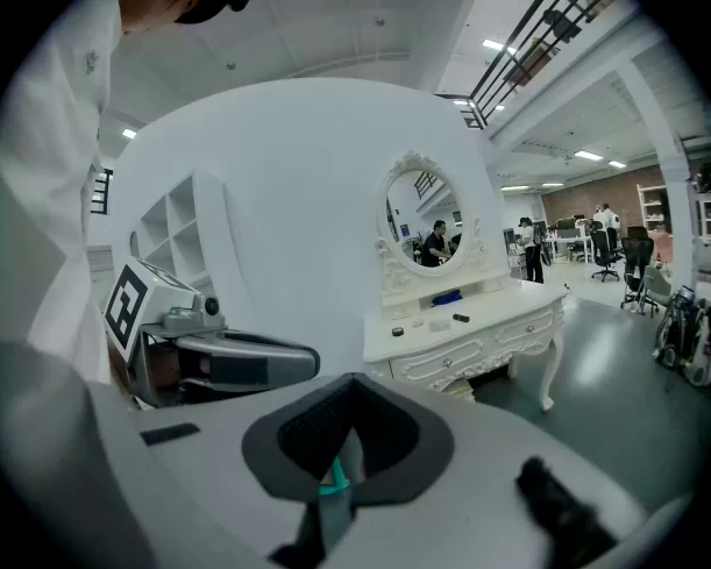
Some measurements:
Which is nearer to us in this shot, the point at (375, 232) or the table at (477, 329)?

The table at (477, 329)

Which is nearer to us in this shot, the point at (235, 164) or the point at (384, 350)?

The point at (384, 350)

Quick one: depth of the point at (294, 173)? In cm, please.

Around 92.8 centimeters

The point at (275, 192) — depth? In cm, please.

Around 95.2 centimeters

